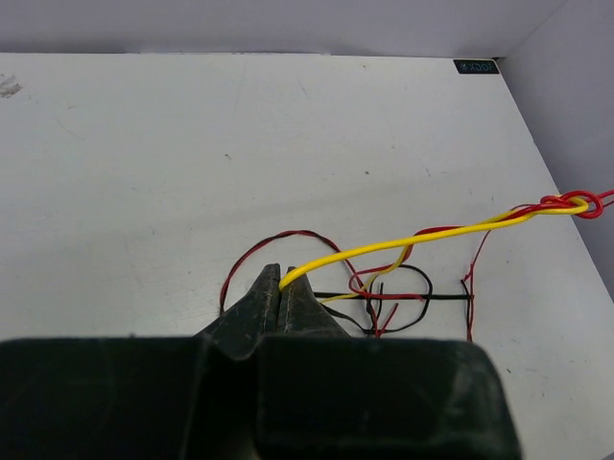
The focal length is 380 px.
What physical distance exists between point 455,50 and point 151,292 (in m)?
0.684

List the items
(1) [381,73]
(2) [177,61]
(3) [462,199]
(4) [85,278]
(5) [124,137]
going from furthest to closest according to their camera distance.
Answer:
(1) [381,73] → (3) [462,199] → (2) [177,61] → (5) [124,137] → (4) [85,278]

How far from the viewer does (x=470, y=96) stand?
701mm

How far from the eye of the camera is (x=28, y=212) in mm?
408

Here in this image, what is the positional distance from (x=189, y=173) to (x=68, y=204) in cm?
14.1

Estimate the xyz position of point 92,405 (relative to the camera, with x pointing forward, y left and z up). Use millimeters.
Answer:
(32, 18, -15)

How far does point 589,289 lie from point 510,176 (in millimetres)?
230

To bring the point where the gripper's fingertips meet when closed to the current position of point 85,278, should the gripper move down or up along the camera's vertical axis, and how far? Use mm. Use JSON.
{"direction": "down", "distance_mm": 32}

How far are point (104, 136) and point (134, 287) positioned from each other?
19.5cm

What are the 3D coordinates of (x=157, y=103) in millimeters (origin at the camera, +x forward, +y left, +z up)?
(498, 189, 173)

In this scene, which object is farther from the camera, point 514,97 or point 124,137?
point 514,97

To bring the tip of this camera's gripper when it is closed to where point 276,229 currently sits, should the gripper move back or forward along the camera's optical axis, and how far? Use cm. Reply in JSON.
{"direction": "forward", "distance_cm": 34.2}

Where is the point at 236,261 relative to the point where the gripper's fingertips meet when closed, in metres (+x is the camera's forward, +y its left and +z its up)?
(0.312, 0.072, -0.017)

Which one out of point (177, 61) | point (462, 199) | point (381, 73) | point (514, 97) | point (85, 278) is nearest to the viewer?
point (85, 278)

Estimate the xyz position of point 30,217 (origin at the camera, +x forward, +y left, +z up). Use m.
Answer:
(0.406, 0.294, 0.018)

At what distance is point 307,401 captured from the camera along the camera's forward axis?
0.104 feet

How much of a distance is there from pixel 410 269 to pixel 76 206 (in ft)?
1.419

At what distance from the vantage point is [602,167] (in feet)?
2.161

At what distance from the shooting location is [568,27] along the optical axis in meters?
0.668

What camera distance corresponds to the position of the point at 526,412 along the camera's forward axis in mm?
515

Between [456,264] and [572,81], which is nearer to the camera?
[456,264]

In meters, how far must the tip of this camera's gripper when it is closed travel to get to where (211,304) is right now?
0.309

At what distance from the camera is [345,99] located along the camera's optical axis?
60.2cm

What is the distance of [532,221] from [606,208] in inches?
5.66

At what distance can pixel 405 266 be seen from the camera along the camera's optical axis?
531 mm

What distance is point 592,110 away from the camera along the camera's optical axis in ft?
2.152

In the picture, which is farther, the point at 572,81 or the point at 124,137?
the point at 572,81
